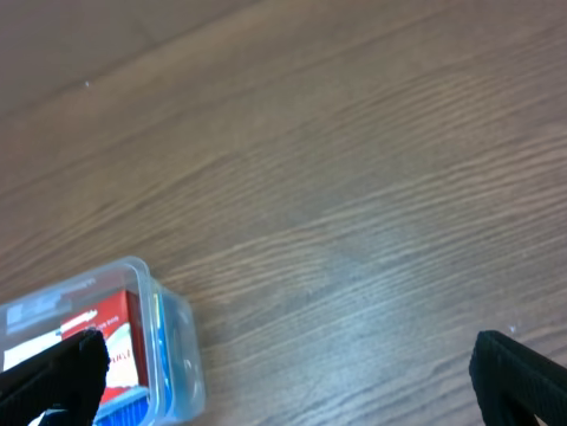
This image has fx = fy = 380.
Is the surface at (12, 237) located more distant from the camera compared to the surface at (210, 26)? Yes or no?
No.
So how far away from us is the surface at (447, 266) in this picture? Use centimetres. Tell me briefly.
The camera sees the surface at (447, 266) at a depth of 34.0 centimetres.
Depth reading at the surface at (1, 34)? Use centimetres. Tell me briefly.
The surface at (1, 34) appears at a camera distance of 52.1 centimetres.
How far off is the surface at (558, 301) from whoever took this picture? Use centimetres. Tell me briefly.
The depth of the surface at (558, 301) is 30.6 centimetres.
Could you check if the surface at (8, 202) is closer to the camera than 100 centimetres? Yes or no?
Yes.
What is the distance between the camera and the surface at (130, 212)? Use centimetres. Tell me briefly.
The distance between the lens and the surface at (130, 212) is 46.4 centimetres.
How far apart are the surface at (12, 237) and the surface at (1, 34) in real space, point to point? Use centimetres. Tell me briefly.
The surface at (12, 237) and the surface at (1, 34) are 27.9 centimetres apart.
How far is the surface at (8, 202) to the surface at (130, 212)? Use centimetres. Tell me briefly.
Straight-line distance, the surface at (8, 202) to the surface at (130, 212): 20.9 centimetres.
